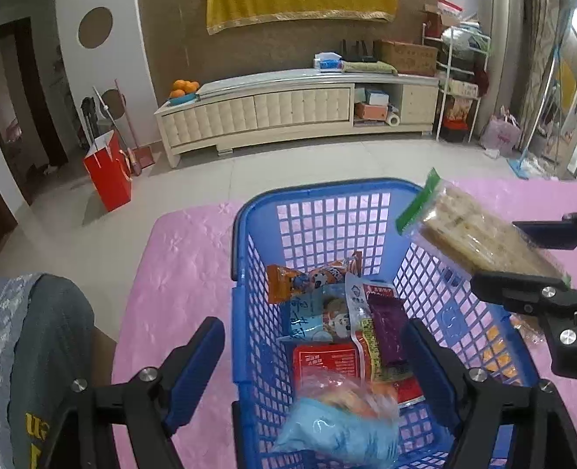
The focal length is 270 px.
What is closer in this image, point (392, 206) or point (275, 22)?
point (392, 206)

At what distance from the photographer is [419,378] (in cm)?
7.9

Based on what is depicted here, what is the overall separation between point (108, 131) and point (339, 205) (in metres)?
1.904

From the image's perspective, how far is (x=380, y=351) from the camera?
21.7cm

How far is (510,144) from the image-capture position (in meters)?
1.330

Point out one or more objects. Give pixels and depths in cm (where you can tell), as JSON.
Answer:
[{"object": "blue slatted basket", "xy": [329, 186], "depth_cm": 24.1}, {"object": "long cream cabinet", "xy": [299, 107], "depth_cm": 139.4}, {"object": "red box", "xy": [325, 360], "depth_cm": 21.0}, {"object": "red bag", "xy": [109, 172], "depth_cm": 117.7}, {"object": "purple bar", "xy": [388, 330], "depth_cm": 23.2}, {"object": "blurred light-blue packet", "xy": [342, 426]}]

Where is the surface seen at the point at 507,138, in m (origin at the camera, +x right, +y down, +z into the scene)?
(1.498, -0.707, 1.310)

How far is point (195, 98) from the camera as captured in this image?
1.315 m

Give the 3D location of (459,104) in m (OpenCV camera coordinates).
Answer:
(1.091, -0.874, 1.340)

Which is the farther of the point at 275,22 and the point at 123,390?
the point at 275,22

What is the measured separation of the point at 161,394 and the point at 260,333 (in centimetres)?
13.6

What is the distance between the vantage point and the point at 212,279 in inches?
13.46

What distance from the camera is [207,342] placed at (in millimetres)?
93

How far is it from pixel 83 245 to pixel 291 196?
1.422 m

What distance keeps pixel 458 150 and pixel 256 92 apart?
51.85 inches

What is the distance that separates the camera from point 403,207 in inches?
9.73

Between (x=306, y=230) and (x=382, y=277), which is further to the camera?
(x=382, y=277)

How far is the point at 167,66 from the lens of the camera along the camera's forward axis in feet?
4.614
